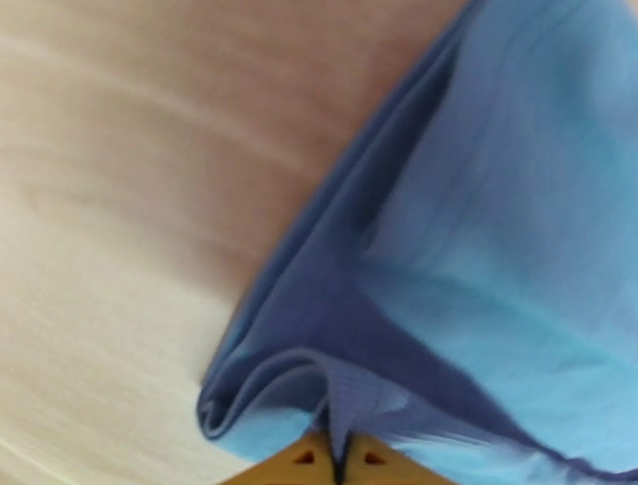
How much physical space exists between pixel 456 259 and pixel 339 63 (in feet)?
0.191

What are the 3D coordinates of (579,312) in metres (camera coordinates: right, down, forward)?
(0.084, 0.022, 0.112)

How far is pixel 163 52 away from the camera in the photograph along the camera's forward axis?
8.7cm

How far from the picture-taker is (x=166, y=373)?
119 millimetres

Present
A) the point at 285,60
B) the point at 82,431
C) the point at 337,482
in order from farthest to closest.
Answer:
the point at 82,431 > the point at 285,60 > the point at 337,482

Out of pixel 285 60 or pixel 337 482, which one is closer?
pixel 337 482

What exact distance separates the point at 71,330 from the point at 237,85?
0.304ft

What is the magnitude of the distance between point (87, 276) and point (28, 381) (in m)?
0.066

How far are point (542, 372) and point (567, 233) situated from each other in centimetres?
5.1

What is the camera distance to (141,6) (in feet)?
0.268

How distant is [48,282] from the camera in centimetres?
10.7

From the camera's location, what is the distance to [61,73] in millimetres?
86

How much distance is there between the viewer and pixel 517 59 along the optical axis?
0.088m

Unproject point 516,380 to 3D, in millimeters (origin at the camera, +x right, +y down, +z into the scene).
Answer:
(66, 46, 122)

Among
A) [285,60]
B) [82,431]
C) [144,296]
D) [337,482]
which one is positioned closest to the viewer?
[337,482]

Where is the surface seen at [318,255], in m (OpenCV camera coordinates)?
(0.000, 0.003, 0.104)

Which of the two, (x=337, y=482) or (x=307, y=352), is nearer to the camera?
(x=337, y=482)

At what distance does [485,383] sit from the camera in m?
0.122

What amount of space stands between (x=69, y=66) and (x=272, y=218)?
71 mm

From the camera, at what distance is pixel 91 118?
0.091m

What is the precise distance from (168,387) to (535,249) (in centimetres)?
12.0

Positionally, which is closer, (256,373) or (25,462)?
(256,373)

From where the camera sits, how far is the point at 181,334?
114 mm
